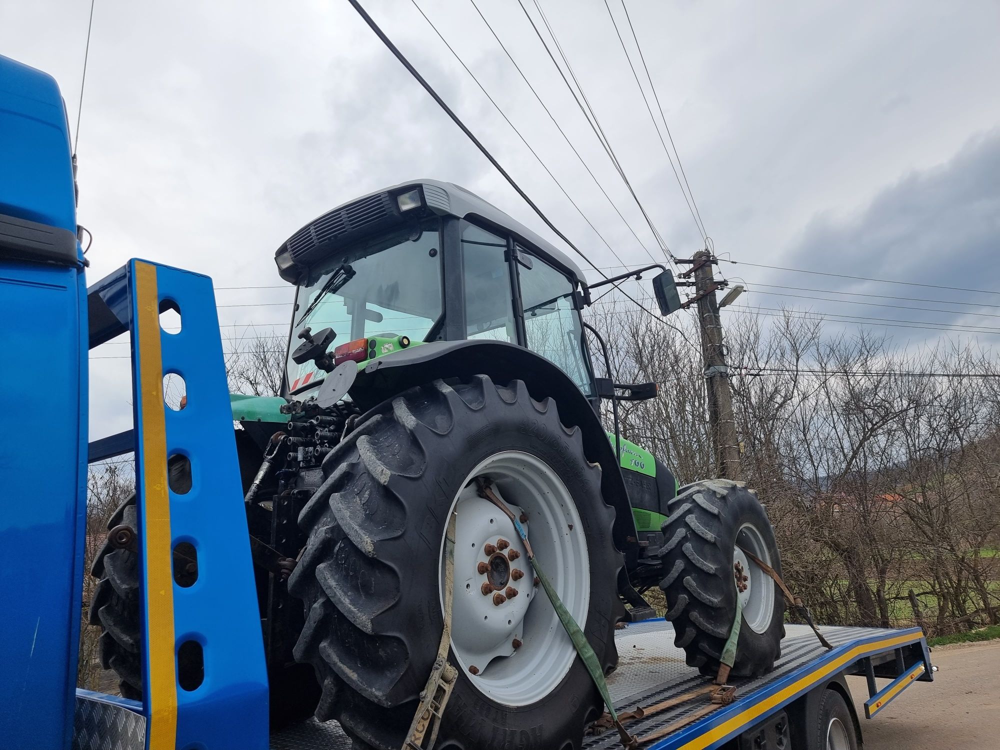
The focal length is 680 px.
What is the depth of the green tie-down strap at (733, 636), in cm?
351.6
